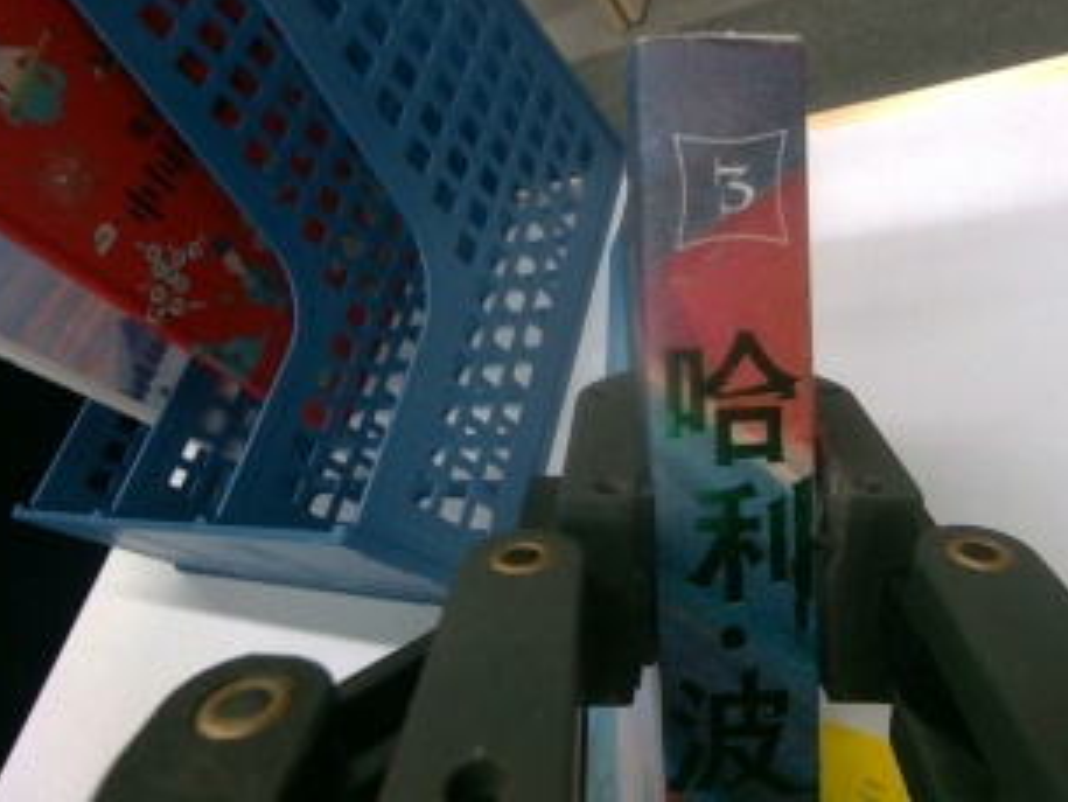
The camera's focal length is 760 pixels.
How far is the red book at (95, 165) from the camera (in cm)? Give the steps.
Actual span ≈ 7.7 cm
Opposite edges: (38, 259), (141, 92)
Span in the image = √((141 - 38)² + (259 - 92)²) = 196 px
Depth = focal length · actual span / span in the image = 760 · 7.7 / 196 = 29.9 cm
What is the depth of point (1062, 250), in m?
0.279
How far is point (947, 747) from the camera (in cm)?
6.7
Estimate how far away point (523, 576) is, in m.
0.068
